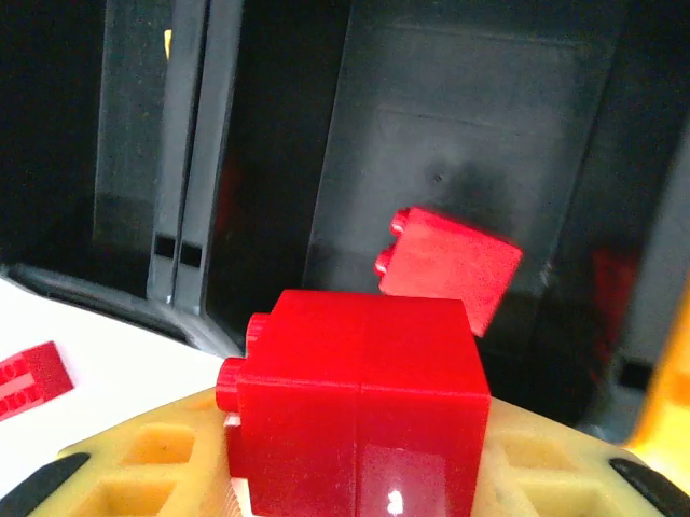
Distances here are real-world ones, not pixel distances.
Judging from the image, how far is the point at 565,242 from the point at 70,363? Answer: around 26.6 centimetres
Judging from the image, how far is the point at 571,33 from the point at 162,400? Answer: around 25.3 centimetres
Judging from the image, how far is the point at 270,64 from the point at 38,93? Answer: around 12.5 centimetres
